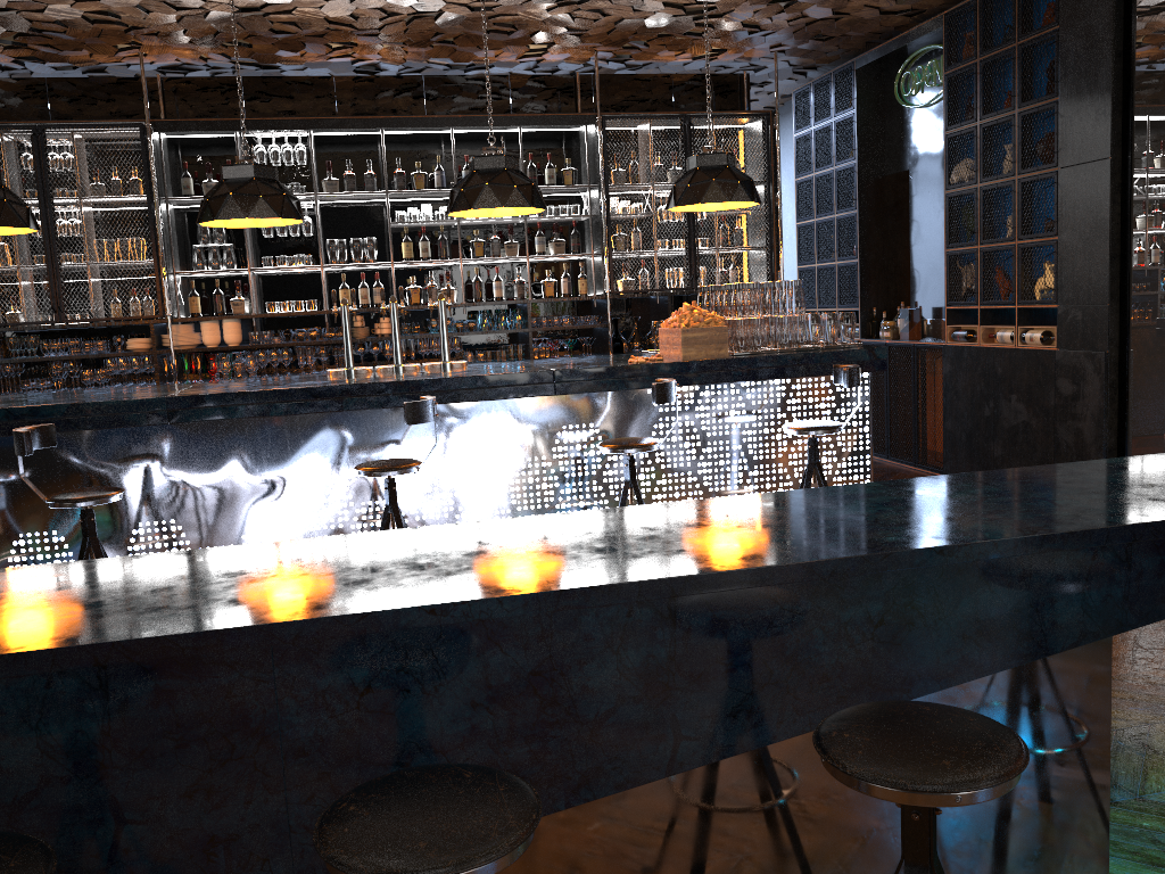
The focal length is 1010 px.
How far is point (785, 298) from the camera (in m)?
6.022
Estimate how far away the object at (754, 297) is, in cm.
603.0
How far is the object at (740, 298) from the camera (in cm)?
600.7
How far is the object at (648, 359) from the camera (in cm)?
588.5
